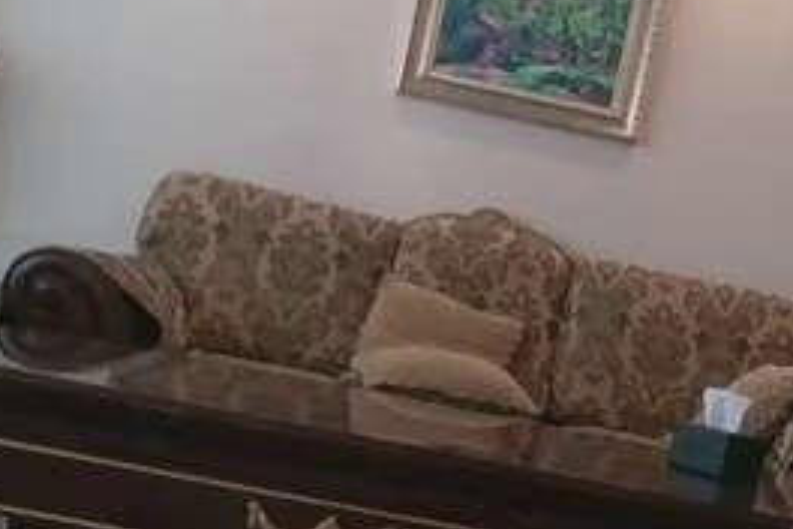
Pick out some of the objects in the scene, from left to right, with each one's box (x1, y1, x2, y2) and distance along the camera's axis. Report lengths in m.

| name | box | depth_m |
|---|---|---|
| beige pillow | [354, 346, 538, 415] | 2.990 |
| beige pillow | [357, 280, 523, 367] | 3.470 |
| tissue box | [667, 424, 769, 484] | 2.106 |

